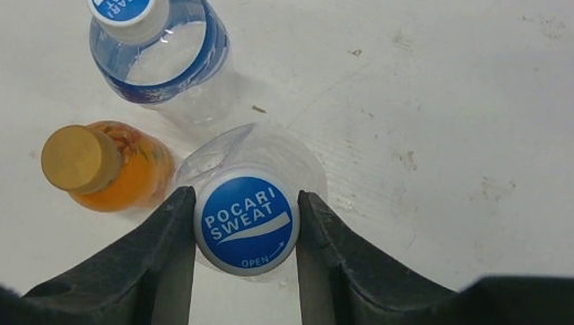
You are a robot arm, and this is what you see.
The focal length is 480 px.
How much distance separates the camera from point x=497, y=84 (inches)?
15.4 in
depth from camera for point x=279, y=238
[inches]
5.3 in
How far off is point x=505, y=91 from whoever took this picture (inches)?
15.4 in
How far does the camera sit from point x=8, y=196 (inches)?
15.2 in
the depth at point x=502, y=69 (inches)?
15.5 in
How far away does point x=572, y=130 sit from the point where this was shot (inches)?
15.3 in
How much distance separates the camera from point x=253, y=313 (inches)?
14.8 in
